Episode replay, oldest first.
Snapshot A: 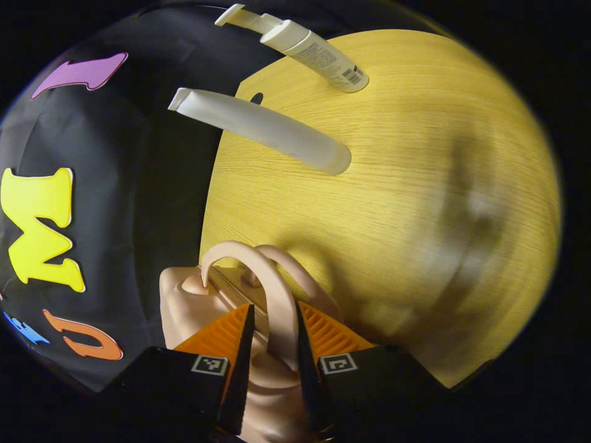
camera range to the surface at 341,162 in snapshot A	16.8 cm
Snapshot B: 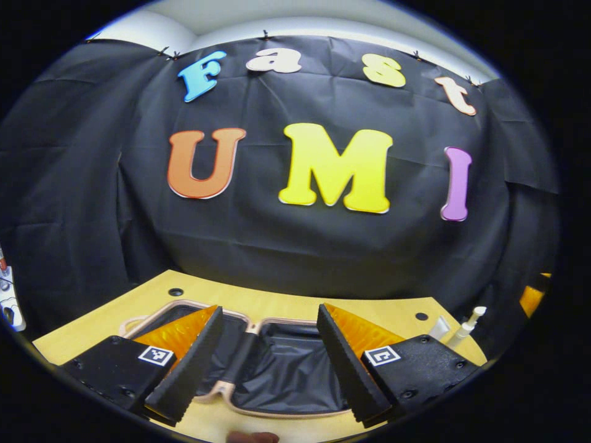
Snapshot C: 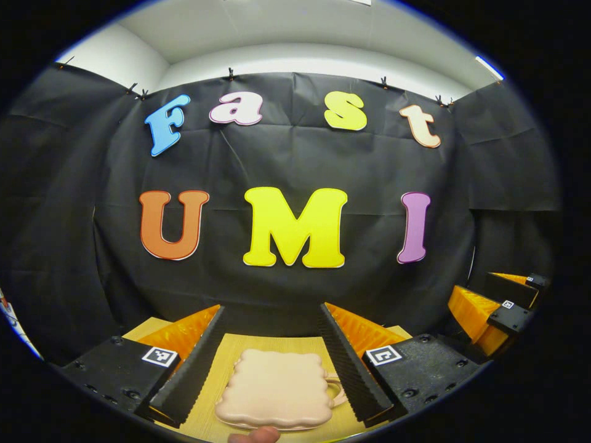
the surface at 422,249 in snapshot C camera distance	65.4 cm
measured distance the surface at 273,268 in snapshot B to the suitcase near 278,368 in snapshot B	36.7 cm
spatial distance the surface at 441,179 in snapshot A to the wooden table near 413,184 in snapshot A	2.6 cm
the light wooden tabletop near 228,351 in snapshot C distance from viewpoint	47.7 cm
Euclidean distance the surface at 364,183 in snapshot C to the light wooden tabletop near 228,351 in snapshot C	80.3 cm
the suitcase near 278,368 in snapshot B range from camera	26.9 cm
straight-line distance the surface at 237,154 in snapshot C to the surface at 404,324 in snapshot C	104.6 cm
